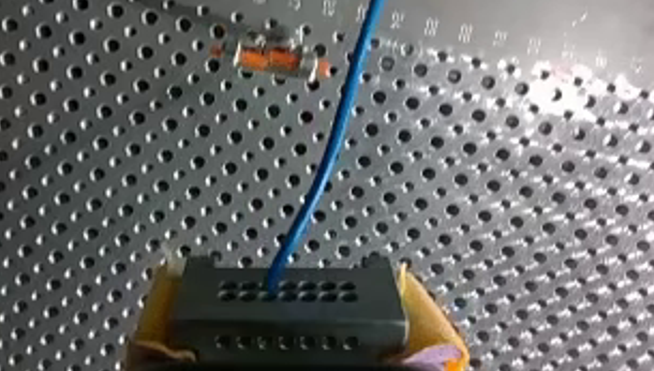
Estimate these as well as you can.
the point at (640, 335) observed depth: 17 inches
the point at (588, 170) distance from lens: 16 inches
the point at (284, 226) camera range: 16 inches
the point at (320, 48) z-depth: 15 inches
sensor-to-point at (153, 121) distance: 15 inches
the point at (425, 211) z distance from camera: 16 inches
